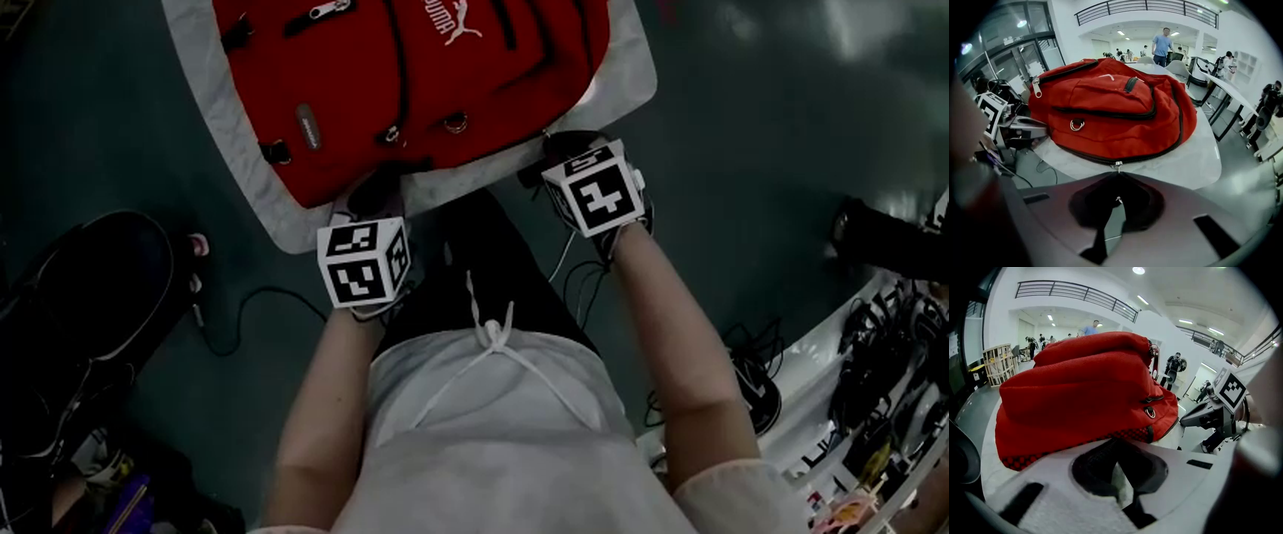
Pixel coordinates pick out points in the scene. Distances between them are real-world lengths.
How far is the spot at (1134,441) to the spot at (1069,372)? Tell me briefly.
Around 4.1 in, point to point.
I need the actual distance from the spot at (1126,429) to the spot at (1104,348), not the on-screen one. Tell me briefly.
Looks like 4.2 in.
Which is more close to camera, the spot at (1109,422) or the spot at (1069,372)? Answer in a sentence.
That would be the spot at (1069,372).
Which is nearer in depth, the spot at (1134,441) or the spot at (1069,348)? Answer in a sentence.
The spot at (1069,348) is closer to the camera.
